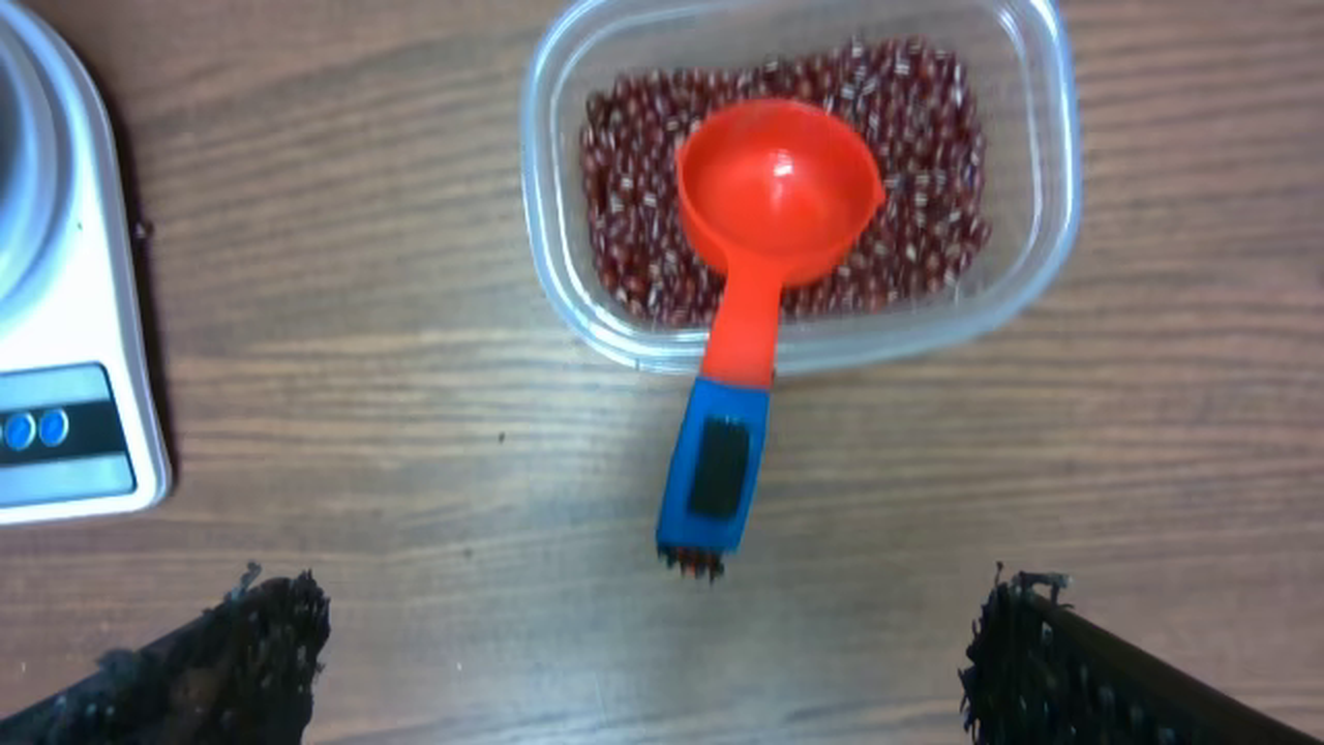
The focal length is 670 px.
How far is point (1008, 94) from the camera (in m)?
0.207
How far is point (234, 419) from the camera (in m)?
0.283
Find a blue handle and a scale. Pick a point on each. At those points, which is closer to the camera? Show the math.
Blue handle: at (725, 427), depth ≈ 18.2 cm
Scale: at (85, 464), depth ≈ 27.0 cm
Compare the depths: 18.2 < 27.0
Closer: blue handle
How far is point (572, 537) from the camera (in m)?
0.277
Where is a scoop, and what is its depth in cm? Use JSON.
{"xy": [778, 183], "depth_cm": 24.0}
